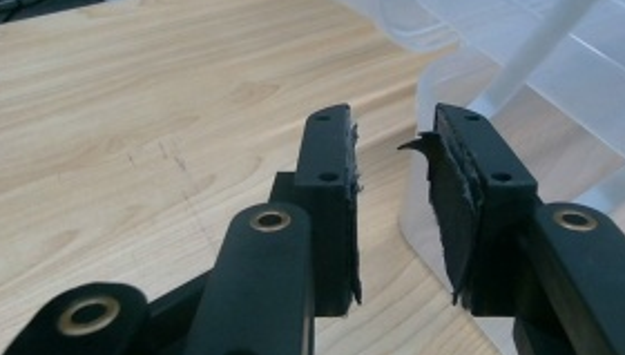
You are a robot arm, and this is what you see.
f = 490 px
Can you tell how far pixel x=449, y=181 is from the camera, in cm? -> Around 9.4 centimeters
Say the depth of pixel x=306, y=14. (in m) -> Around 0.448 meters
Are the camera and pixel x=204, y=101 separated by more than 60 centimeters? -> No
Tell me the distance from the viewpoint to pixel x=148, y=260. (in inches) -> Around 11.0 inches
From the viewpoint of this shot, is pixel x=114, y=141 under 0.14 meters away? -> No
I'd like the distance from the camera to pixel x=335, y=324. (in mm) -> Around 254 millimeters
